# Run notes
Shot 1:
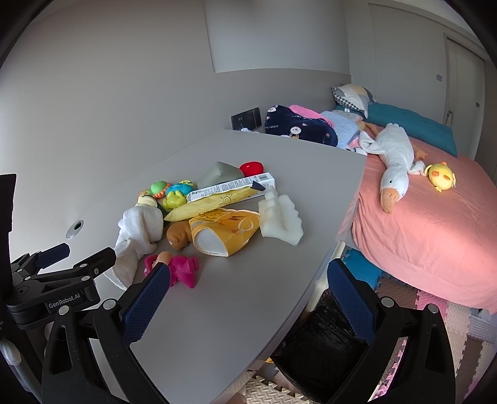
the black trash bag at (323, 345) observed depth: 62.8 cm
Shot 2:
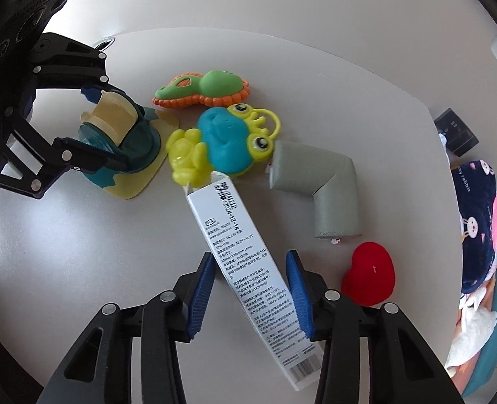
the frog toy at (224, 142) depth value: 12.3 cm
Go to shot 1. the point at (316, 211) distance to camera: 27.8 cm
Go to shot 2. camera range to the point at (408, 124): 20.9 cm
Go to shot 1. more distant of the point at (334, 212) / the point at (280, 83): The point at (280, 83)
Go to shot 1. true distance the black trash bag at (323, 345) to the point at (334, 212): 71.7 cm
